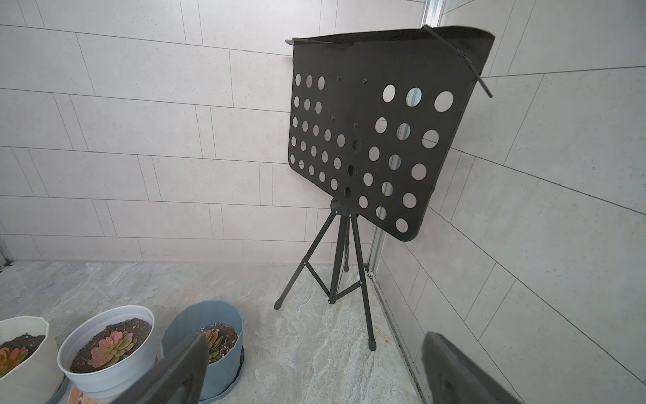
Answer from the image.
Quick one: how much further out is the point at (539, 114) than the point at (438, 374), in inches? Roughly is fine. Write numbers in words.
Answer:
Nine inches
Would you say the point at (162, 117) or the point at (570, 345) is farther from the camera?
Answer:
The point at (162, 117)
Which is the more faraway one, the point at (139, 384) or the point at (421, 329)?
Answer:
The point at (421, 329)
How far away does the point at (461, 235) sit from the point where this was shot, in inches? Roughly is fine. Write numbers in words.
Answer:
Eighteen inches
